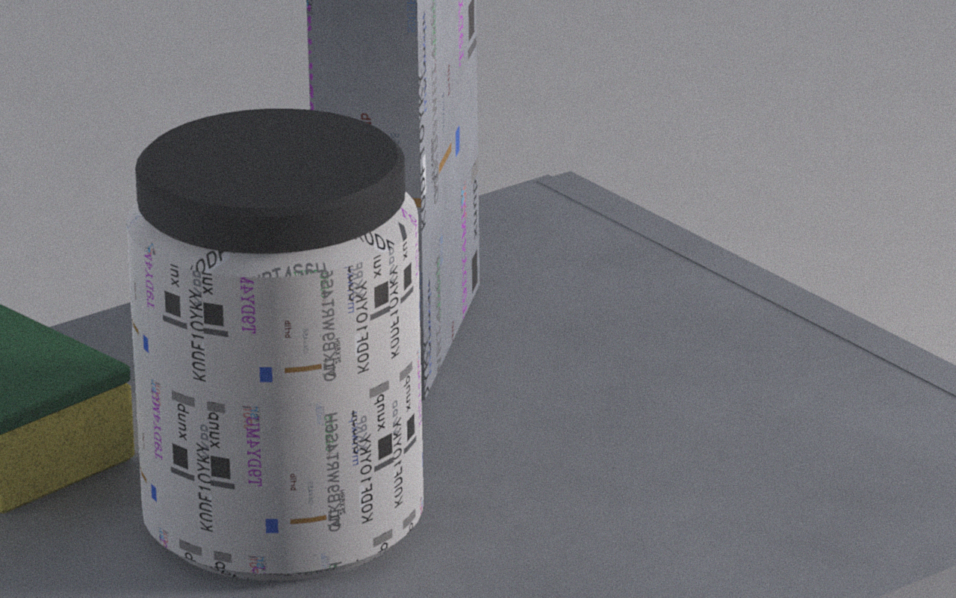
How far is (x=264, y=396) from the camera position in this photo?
1.133 metres

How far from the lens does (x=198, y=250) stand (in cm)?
112.3

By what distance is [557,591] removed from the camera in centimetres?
115.8

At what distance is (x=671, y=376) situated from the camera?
1293 mm

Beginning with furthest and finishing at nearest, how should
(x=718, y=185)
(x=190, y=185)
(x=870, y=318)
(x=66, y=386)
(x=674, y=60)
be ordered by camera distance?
(x=674, y=60), (x=718, y=185), (x=870, y=318), (x=66, y=386), (x=190, y=185)

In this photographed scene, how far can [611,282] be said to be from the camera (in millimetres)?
1363

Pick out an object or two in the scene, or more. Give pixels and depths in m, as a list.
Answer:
- jar (276, 343): 1.125 m

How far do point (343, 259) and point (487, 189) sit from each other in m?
1.080

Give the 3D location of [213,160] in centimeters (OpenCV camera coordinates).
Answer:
(-8.0, -4.2, 114.6)

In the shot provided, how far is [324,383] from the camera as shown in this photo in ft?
3.722

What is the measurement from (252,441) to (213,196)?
0.251 ft

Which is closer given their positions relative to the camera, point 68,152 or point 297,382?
point 297,382

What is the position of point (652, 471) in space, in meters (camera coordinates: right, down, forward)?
(0.057, 0.056, 1.230)

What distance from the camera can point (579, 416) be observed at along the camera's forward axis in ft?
4.154

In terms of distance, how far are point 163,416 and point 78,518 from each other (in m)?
0.070

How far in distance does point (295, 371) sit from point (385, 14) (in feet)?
0.484

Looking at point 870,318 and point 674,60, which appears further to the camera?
point 674,60

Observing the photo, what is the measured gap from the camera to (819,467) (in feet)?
4.038
